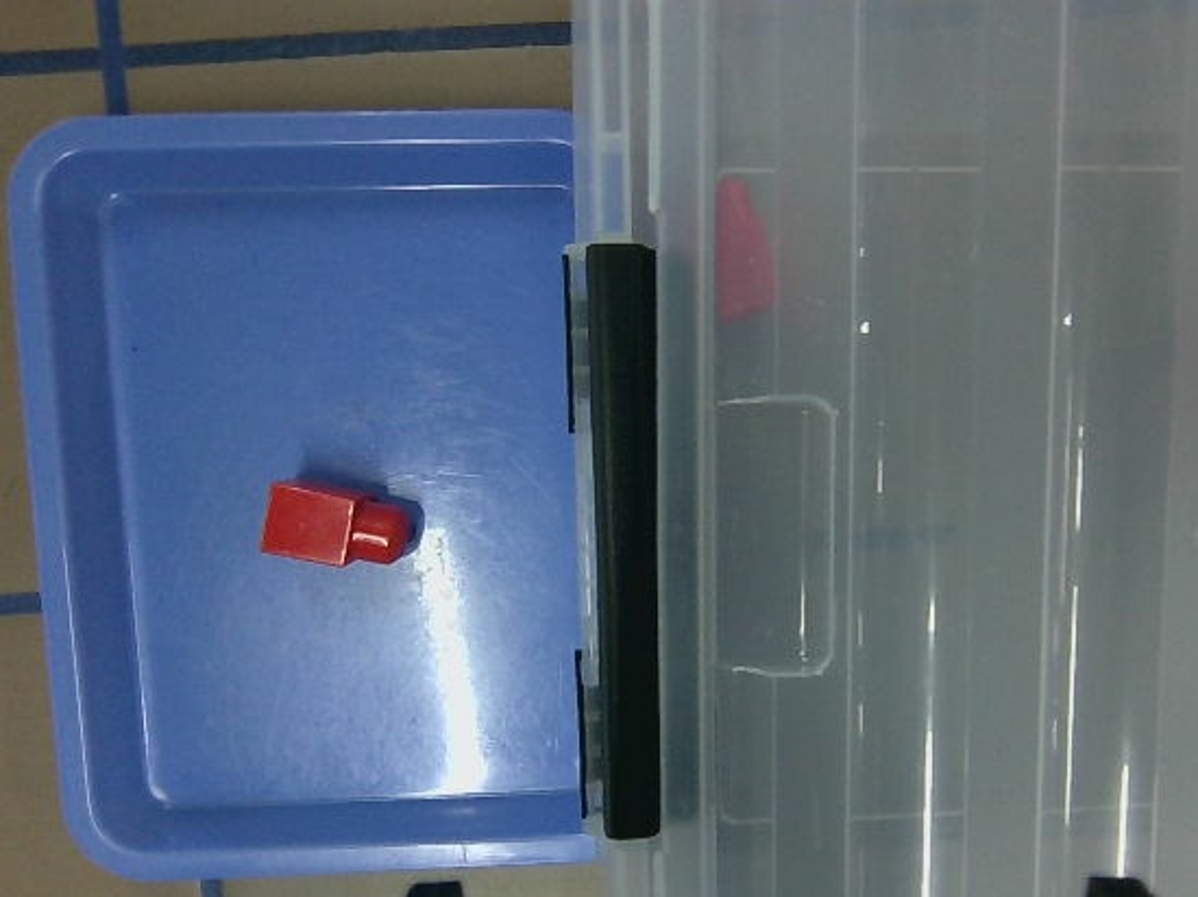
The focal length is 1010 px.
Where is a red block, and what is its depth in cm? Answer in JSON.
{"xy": [316, 523], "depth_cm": 43.5}
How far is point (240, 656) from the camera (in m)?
0.468
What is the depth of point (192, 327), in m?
0.453
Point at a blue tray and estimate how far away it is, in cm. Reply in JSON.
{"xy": [264, 299], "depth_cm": 45.4}
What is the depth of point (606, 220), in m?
0.295
